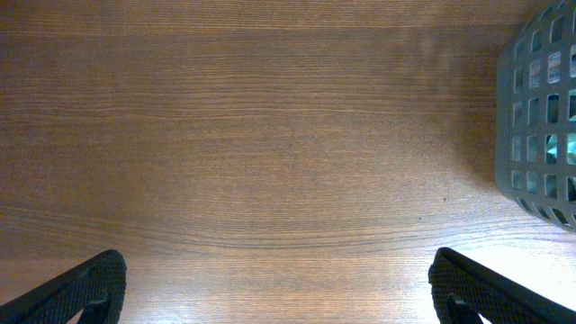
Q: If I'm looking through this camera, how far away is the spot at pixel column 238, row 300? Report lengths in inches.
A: Roughly 14 in.
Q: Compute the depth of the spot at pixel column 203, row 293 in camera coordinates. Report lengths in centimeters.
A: Roughly 37 cm.
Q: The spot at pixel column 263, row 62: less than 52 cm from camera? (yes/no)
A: Yes.
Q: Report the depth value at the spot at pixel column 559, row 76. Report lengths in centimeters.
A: Roughly 25 cm.
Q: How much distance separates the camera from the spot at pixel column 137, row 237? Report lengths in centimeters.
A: Roughly 36 cm.
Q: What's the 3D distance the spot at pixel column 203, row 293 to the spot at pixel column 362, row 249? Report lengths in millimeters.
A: Roughly 206 mm.
